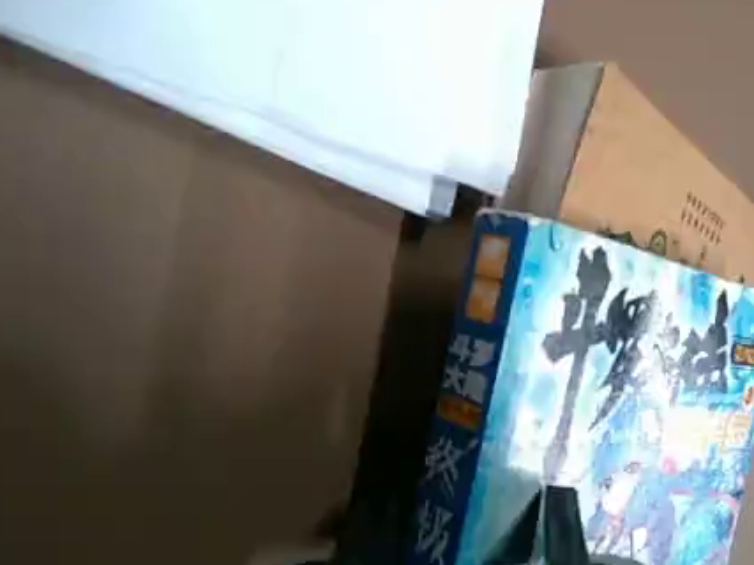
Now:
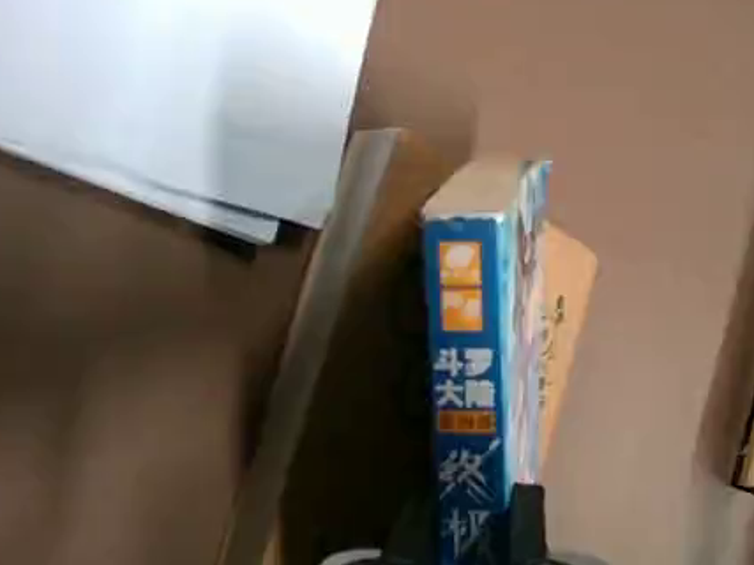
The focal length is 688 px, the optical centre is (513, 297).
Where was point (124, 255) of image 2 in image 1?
[278, 234]
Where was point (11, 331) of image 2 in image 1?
[143, 343]
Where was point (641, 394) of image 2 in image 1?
out of view
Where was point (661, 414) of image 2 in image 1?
out of view
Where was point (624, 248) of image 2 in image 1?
out of view
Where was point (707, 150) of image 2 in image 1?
out of view
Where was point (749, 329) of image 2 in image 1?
out of view
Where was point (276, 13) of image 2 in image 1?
out of view
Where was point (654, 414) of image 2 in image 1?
out of view
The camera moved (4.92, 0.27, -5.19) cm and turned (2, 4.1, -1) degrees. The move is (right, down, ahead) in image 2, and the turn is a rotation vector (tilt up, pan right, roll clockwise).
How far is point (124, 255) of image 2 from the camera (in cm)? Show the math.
Same point in image 1: (278, 234)
Lens distortion: small
Corrected for the turn = (278, 234) rotated by (-2, -4.1, 1) degrees = (223, 252)
Parallax in x = 223 − 124 = 99 px
Pixels from centre = 223 − 513 = -290 px
Depth = (focal length × move right − pixels from centre × move ahead) ÷ parallax = (688 × 4.92 − (-290) × (-5.19)) ÷ 99 = (3384.96 − 1505.1) ÷ 99 = 1879.86 ÷ 99 = 19.0 cm
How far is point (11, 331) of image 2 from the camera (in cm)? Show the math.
Same point in image 1: (143, 343)
Lens distortion: small
Corrected for the turn = (143, 343) rotated by (-2, -4.1, 1) degrees = (75, 362)
Parallax in x = 75 − 11 = 64 px
Pixels from centre = 75 − 513 = -438 px
Depth = (focal length × move right − pixels from centre × move ahead) ÷ parallax = (688 × 4.92 − (-438) × (-5.19)) ÷ 64 = (3384.96 − 2273.22) ÷ 64 = 1111.74 ÷ 64 = 17.4 cm
